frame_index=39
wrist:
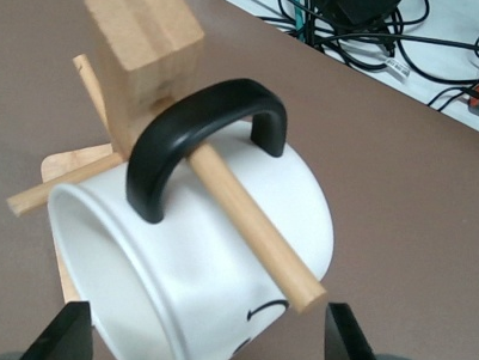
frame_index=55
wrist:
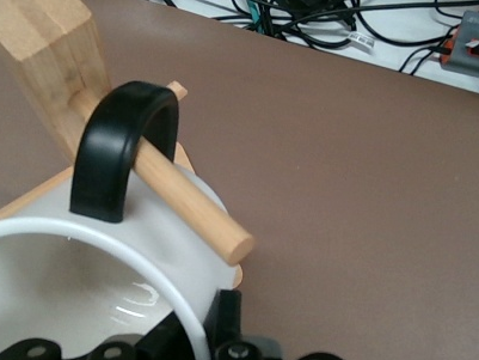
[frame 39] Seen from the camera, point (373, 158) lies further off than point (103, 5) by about 39.2 centimeters.
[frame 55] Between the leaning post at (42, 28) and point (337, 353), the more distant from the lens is point (337, 353).
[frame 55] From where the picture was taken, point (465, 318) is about 46.5 centimeters away.
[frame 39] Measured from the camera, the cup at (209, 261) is 15.4 centimeters away.
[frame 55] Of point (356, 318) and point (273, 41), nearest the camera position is point (356, 318).
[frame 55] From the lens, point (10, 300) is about 17.3 centimeters away.
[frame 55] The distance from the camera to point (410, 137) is 51.7 centimeters.
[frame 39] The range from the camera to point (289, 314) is 45.4 centimeters.
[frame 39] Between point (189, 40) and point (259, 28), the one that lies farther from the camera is point (259, 28).
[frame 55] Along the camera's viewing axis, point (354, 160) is 50.0 centimeters out.
